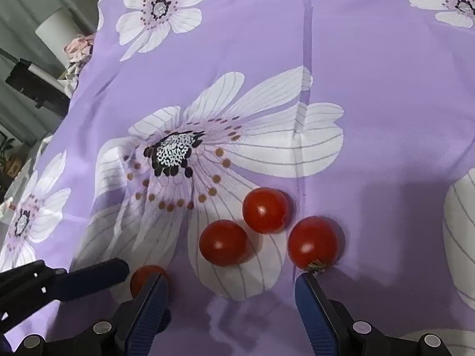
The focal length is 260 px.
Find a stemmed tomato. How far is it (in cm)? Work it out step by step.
Position in the image: (313, 242)
Opposite edges: (311, 216), (318, 266)
Span in the image = sqrt((318 - 311)^2 + (266 - 216)^2) = 50 px
Real span: about 2.6 cm
Distance = focal length * real span / span in the image = 260 * 2.6 / 50 = 13.5 cm
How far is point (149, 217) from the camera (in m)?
0.197
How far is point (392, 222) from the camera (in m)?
0.119
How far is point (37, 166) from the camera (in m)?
0.379
